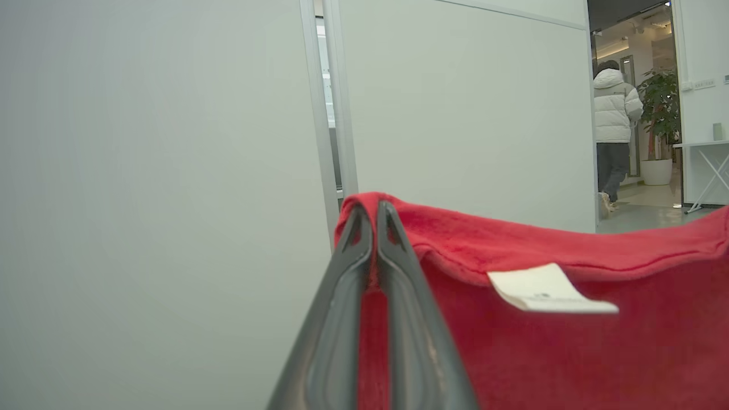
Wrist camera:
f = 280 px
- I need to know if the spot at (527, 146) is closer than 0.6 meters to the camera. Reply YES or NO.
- NO.
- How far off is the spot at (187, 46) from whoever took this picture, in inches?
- 19.4 inches.
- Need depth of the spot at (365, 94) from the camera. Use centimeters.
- 66.0 centimeters.
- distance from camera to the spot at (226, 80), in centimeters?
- 52.3 centimeters.
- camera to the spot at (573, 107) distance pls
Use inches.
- 40.3 inches.
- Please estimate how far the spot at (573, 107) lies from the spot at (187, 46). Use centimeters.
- 122.7 centimeters.
